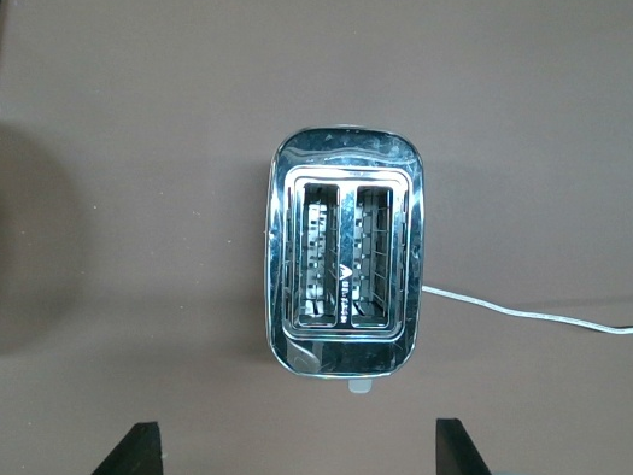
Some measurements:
How far from the camera would you say pixel (x=382, y=287) is?
=> about 18.6 inches
whether pixel (x=402, y=146) is farther from the viewer than pixel (x=30, y=242)
Write 1 for yes and 0 for no.
=> 0
Please compute the straight-line distance between pixel (x=89, y=432) and pixel (x=382, y=287).
=> about 18.2 inches
Please report the distance between the lens and pixel (x=168, y=364).
=> about 24.9 inches
what is distance of pixel (x=166, y=403) to the camera
=> about 24.9 inches
Along the viewing direction, how far away is pixel (x=586, y=441)?
=> about 25.7 inches
